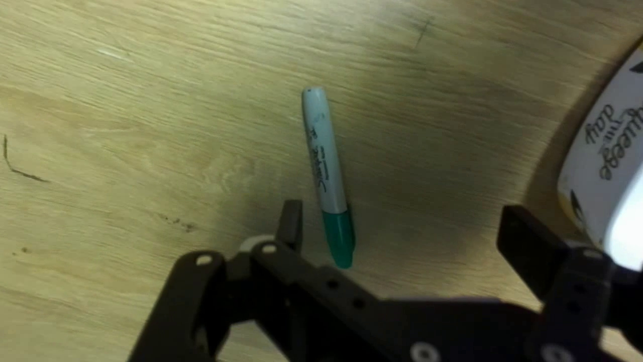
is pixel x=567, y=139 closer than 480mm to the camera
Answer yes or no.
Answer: yes
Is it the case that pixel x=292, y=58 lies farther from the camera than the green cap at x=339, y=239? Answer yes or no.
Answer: no
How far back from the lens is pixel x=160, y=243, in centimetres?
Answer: approx. 29.2cm
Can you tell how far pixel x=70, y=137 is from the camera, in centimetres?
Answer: approx. 25.4cm
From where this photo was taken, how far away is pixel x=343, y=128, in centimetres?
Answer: approx. 25.1cm
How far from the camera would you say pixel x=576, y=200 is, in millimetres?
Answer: approx. 234mm
